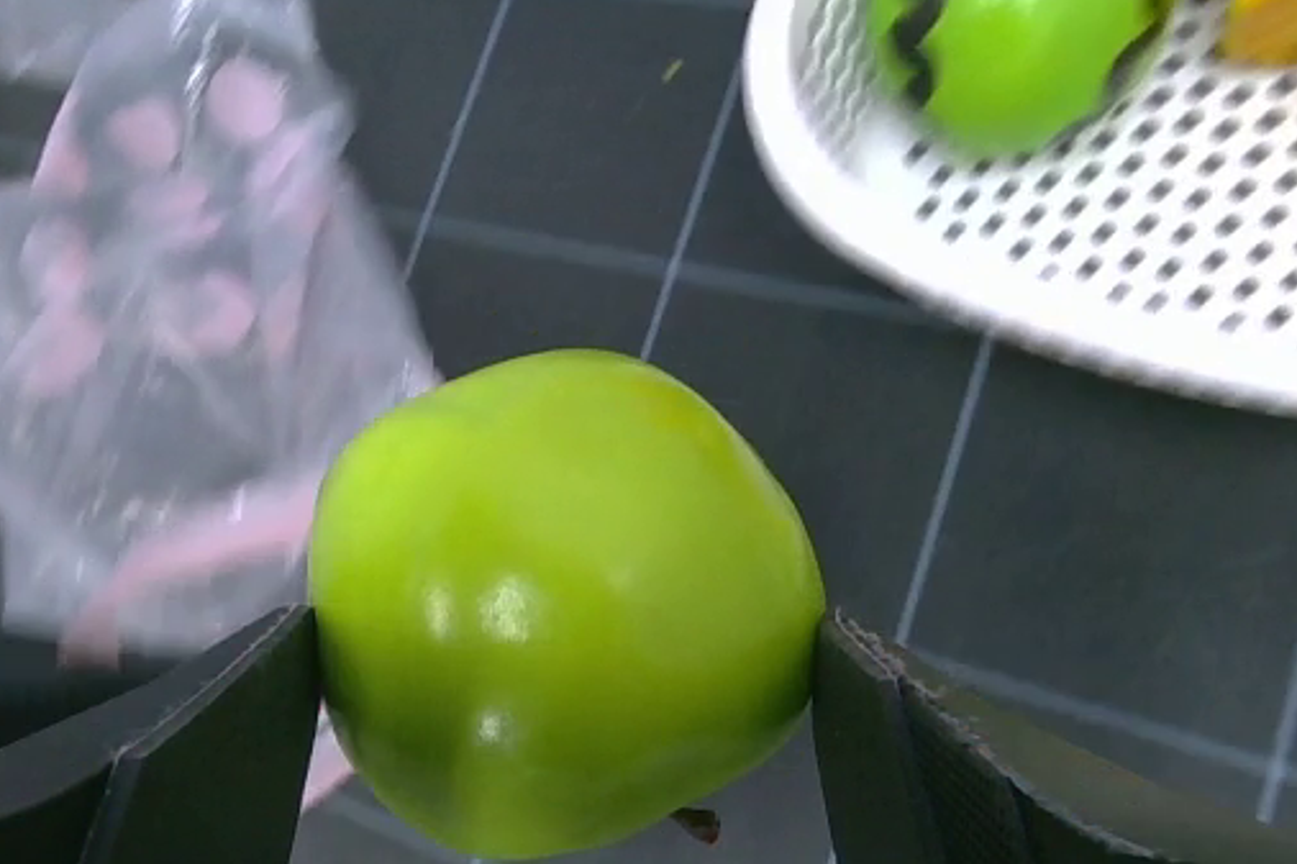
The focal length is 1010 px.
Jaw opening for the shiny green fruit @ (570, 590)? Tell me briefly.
72 mm, roughly.
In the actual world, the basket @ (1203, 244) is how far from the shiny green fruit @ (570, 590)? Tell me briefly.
About 271 mm, straight-line.
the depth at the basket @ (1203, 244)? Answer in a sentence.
It's about 298 mm away.
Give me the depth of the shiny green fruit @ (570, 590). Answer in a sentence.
The shiny green fruit @ (570, 590) sits about 126 mm away.
